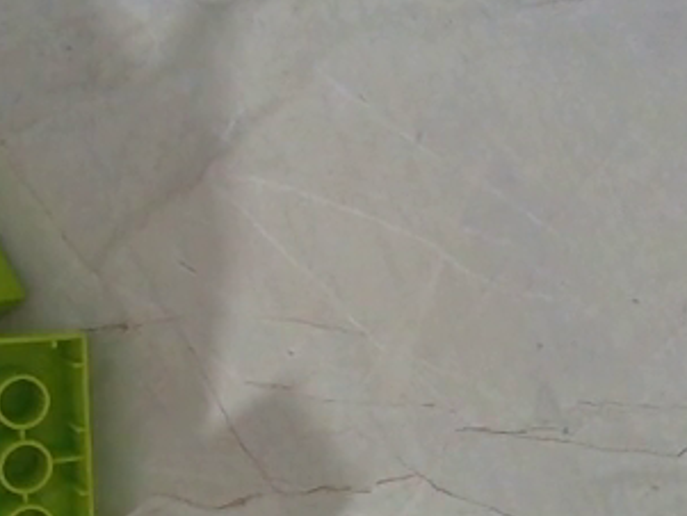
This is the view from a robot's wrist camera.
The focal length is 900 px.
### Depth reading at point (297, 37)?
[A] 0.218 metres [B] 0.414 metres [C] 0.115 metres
[A]

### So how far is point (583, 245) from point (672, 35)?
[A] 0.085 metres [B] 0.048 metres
[B]

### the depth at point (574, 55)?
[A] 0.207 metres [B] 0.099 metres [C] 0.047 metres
[A]

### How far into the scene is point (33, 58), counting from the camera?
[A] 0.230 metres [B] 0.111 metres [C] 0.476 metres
[A]

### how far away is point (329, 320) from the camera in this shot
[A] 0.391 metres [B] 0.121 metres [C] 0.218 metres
[C]

